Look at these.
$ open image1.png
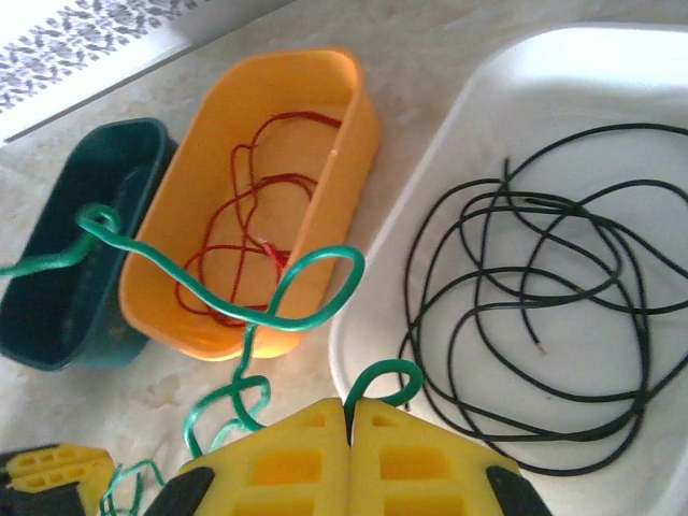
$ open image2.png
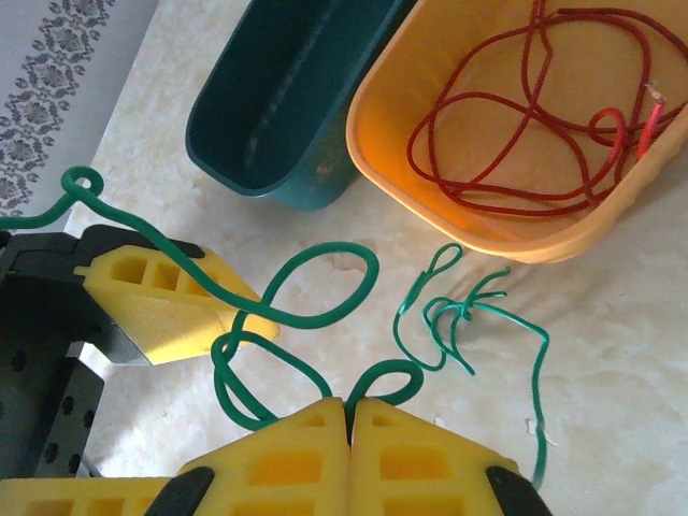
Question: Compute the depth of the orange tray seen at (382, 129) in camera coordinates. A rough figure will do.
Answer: Maybe 271 mm.

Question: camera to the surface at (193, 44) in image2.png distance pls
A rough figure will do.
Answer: Its depth is about 541 mm.

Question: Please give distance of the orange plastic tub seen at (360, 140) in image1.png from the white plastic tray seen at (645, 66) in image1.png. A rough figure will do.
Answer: It's about 170 mm.

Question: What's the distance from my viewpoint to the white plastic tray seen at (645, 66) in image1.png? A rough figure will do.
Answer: It's roughly 220 mm from the lens.

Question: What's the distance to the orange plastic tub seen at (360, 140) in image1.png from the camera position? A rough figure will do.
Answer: Around 305 mm.

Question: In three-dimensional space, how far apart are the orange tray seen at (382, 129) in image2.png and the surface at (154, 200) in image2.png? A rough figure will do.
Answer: Just about 331 mm.

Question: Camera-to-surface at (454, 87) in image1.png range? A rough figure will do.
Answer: Roughly 333 mm.

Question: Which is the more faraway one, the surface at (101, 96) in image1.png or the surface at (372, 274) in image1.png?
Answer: The surface at (101, 96) in image1.png is further.

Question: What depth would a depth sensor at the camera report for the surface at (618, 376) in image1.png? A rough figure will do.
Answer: I'd say 216 mm.

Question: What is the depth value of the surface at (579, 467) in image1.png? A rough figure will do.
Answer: Roughly 211 mm from the viewpoint.

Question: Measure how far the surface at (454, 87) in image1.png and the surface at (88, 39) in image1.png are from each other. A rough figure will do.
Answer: They're about 502 mm apart.

